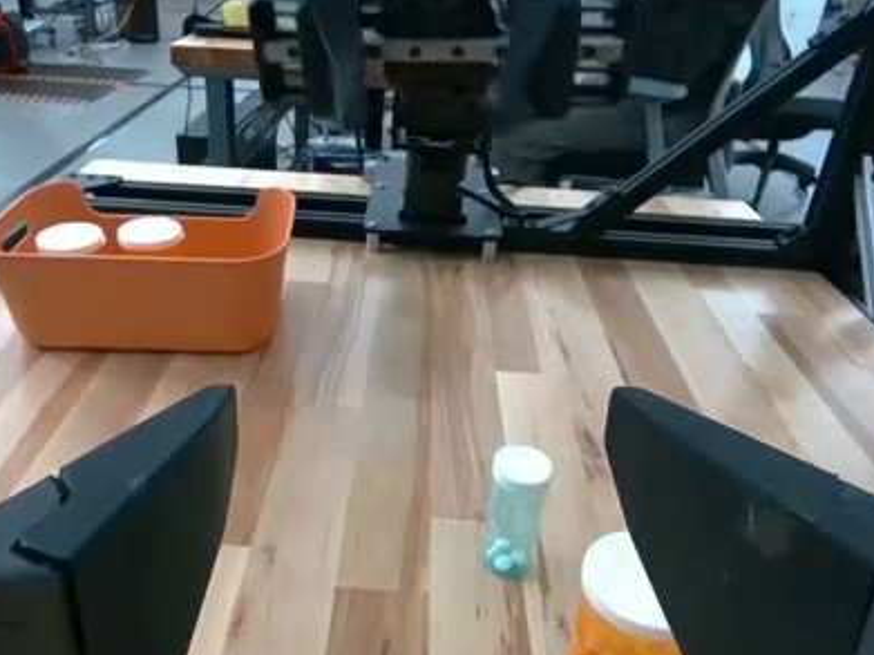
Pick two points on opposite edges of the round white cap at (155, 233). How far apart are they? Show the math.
True span ≈ 4.6 cm
Opposite edges: (117, 233), (182, 233)
Apparent span = 182 − 117 = 65 px
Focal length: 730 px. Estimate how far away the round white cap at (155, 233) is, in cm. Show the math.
Depth = focal length × true span ÷ apparent span = 730 × 4.6 ÷ 65 = 51.7 cm
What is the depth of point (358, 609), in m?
0.323
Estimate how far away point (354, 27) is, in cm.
35.2
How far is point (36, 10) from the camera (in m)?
5.117
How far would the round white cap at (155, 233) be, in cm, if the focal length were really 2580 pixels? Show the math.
Depth = focal length × true span ÷ apparent span = 2580 × 4.6 ÷ 65 = 182.6 cm
